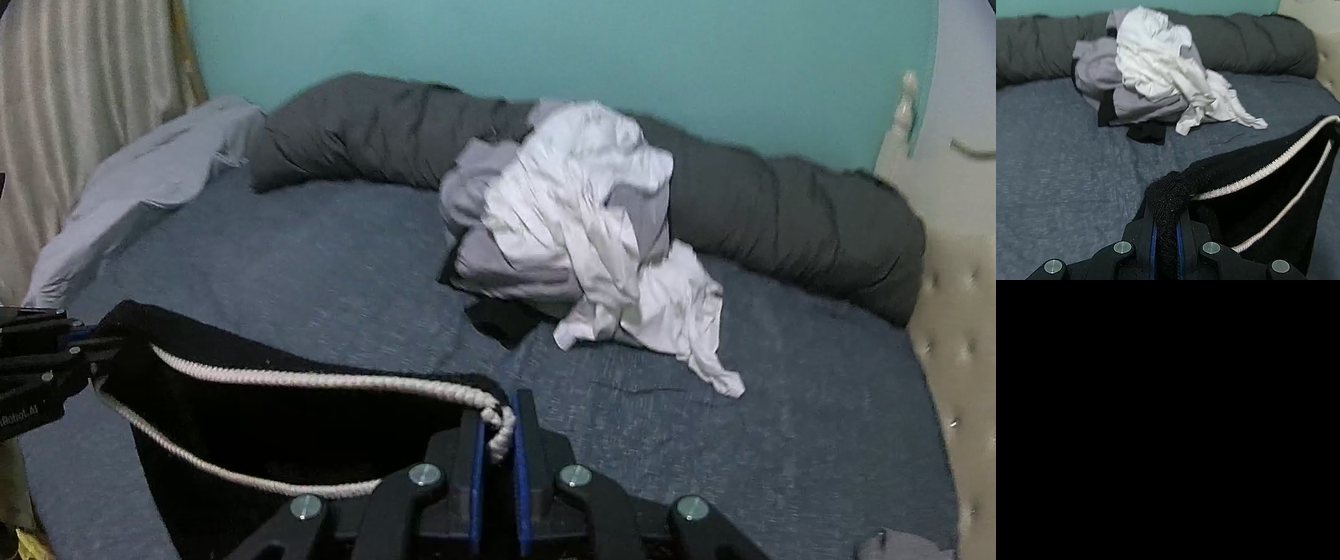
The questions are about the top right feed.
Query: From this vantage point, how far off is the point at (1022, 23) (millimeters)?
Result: It's about 658mm away.
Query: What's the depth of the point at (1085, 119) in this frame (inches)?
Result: 24.1in from the camera.
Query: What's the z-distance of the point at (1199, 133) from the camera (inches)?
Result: Around 25.1in.
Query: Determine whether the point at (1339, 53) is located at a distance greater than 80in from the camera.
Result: No.
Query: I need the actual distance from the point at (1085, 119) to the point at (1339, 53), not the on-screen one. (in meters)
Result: About 1.102m, straight-line.
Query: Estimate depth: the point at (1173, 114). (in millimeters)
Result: 616mm, roughly.
